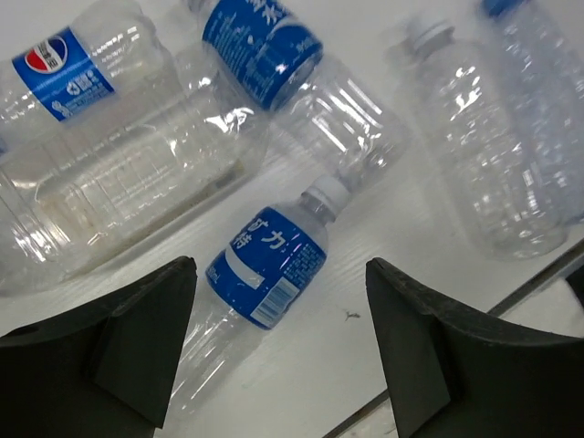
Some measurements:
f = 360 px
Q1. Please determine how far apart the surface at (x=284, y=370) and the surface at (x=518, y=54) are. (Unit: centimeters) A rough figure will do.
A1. About 34 cm.

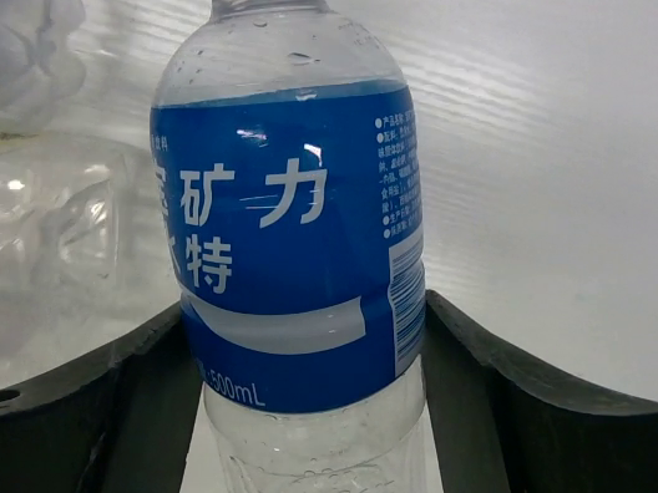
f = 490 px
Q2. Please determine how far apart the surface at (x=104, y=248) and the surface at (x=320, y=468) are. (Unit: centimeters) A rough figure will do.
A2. About 15 cm.

